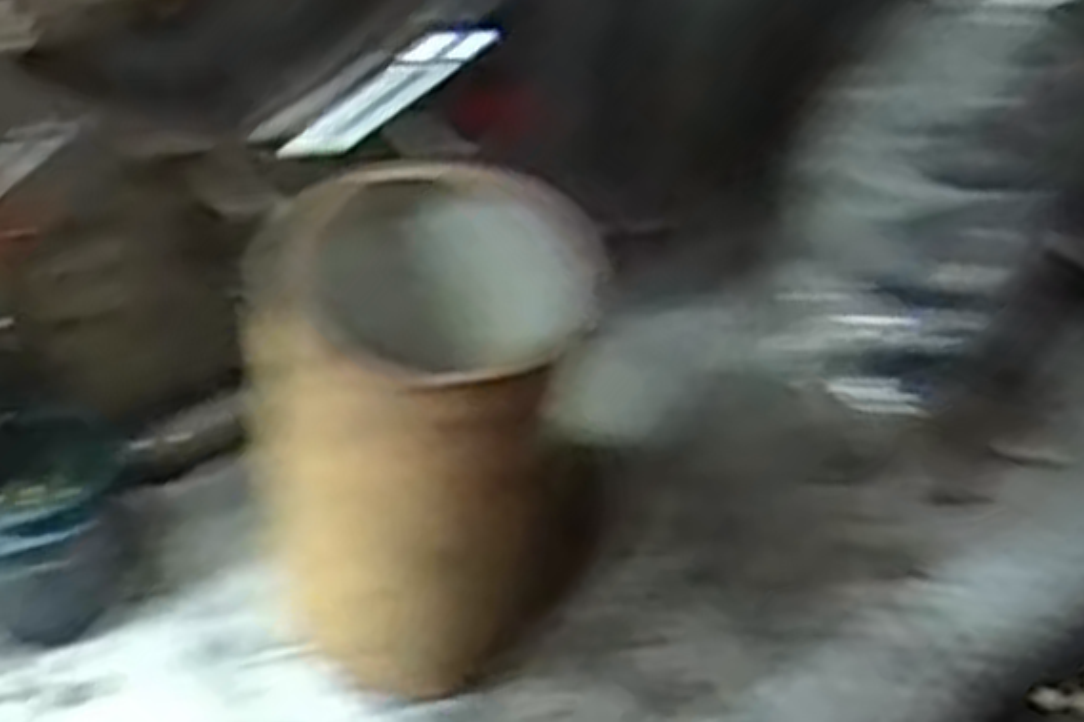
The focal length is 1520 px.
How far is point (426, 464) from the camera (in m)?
0.631
